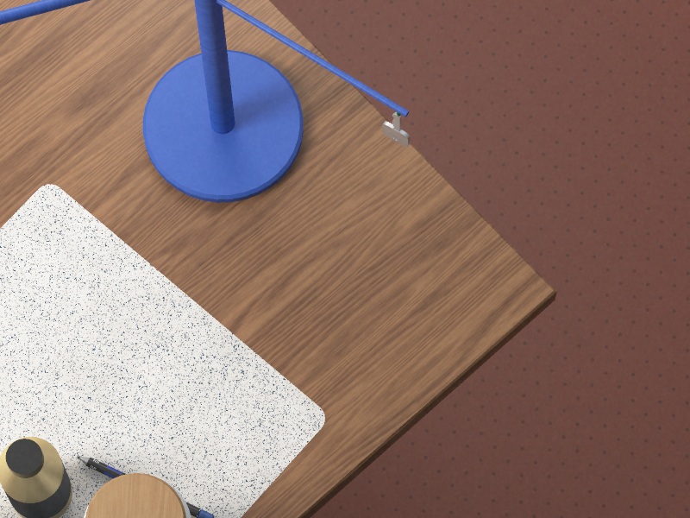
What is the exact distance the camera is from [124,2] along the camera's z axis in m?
2.391

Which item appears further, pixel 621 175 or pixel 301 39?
pixel 621 175

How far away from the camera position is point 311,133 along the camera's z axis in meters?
2.350

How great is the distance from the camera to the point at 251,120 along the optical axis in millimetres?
2339

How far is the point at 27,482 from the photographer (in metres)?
2.136

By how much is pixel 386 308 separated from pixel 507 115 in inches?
33.57

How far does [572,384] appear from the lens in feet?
9.844

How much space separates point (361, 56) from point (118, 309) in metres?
0.910

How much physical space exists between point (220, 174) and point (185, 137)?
47 mm

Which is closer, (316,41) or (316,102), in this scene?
(316,102)

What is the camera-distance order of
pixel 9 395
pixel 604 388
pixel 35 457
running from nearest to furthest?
pixel 35 457 → pixel 9 395 → pixel 604 388

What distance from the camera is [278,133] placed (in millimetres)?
2335

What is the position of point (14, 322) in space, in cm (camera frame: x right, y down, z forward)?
(-29.1, 5.6, 229.2)

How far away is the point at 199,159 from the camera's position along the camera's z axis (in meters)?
2.327

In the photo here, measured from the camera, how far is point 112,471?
7.351 feet

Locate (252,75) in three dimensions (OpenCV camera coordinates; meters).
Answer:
(-0.084, -0.166, 2.352)

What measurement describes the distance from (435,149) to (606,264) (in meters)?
0.246
